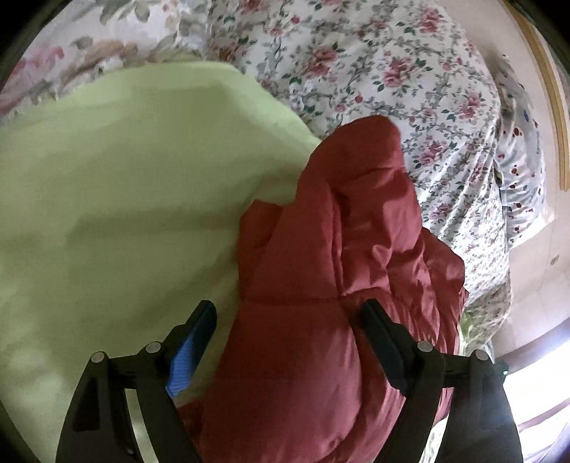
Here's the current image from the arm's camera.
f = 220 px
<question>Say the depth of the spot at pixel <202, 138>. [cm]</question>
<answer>~22.1 centimetres</answer>
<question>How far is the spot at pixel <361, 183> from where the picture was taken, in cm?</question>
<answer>~18.1 centimetres</answer>
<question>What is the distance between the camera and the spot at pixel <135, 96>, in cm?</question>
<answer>~16.7 centimetres</answer>
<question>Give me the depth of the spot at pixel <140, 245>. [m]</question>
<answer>~0.155 metres</answer>
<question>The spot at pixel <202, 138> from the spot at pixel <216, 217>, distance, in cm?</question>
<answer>~9.5 centimetres</answer>
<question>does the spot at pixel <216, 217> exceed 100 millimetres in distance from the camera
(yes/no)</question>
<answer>yes</answer>
